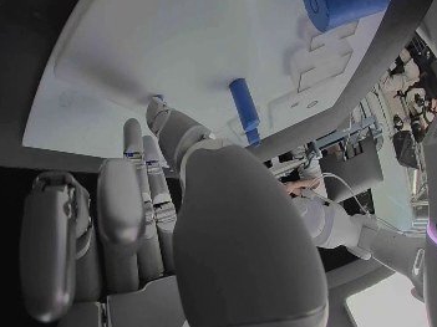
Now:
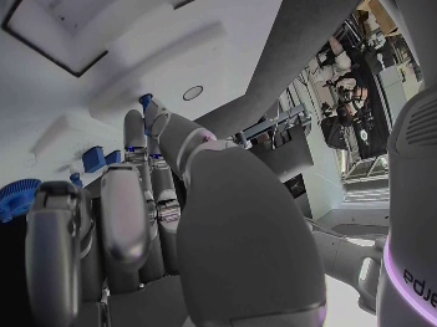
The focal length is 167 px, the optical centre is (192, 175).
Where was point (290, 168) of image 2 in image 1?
[360, 182]
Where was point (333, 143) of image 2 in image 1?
[404, 160]
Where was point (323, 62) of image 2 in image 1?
[392, 71]
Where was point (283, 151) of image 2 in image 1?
[354, 163]
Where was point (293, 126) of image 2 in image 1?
[364, 138]
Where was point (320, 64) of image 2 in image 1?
[390, 72]
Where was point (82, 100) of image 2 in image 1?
[271, 100]
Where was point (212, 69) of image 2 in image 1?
[323, 92]
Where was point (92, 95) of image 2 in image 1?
[275, 99]
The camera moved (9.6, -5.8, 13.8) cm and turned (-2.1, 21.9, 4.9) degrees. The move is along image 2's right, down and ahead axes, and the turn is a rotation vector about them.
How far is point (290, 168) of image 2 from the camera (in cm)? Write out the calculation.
Same point in image 1: (360, 182)
Lens distortion: too large to triangulate
Depth by eye ≈ 133.6 cm
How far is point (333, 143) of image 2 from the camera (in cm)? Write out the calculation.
Same point in image 1: (404, 160)
Lens distortion: too large to triangulate
Depth by eye ≈ 218.7 cm
